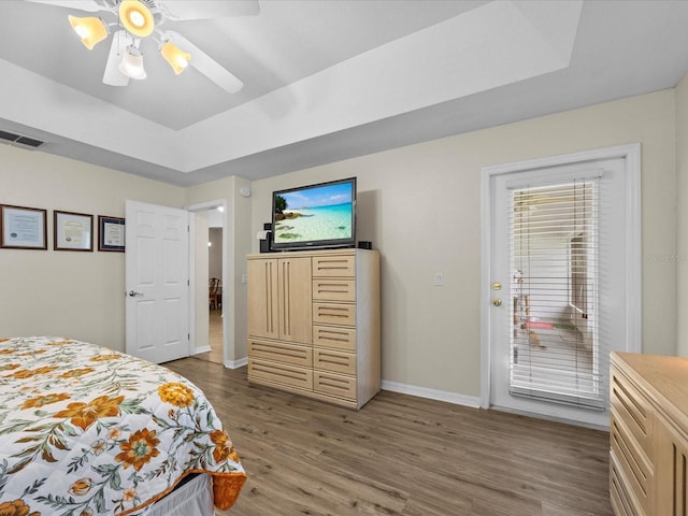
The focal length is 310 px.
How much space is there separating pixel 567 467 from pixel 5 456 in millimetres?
2559

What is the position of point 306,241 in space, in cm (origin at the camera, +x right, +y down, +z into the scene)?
(-37, -17, 316)

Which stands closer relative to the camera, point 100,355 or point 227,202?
point 100,355

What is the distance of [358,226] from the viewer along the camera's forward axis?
3266mm

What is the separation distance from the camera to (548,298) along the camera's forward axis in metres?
2.46

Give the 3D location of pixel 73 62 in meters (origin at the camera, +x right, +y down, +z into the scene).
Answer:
(-2.08, -1.50, 2.41)

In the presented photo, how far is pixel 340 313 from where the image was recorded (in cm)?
277

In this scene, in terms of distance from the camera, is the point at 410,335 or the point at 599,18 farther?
the point at 410,335

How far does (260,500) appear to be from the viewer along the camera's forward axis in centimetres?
163

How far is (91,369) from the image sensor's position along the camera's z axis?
4.80 ft

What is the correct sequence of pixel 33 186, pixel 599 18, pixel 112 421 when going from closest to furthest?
1. pixel 112 421
2. pixel 599 18
3. pixel 33 186

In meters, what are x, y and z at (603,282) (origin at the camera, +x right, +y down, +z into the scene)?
(1.88, 0.18, 2.27)

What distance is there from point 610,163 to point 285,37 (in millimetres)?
2472

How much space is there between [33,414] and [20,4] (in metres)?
2.40

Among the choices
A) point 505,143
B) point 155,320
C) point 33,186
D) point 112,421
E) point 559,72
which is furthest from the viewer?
point 155,320

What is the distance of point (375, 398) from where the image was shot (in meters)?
2.91

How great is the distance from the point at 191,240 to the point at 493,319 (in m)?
3.86

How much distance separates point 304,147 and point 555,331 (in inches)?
105

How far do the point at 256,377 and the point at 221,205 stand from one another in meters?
2.16

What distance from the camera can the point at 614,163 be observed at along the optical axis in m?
2.25

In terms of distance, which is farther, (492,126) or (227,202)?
(227,202)

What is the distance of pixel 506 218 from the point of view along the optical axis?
261 cm

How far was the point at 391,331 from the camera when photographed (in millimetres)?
3066
